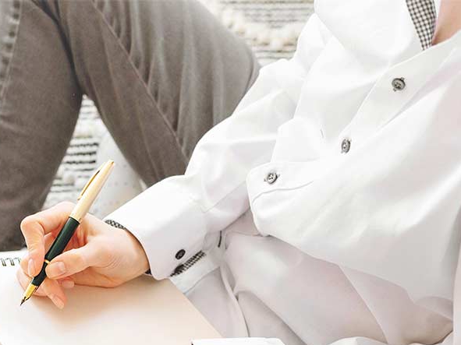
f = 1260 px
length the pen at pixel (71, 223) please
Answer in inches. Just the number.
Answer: 5.1
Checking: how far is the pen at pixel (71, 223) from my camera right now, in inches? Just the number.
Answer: 37.8
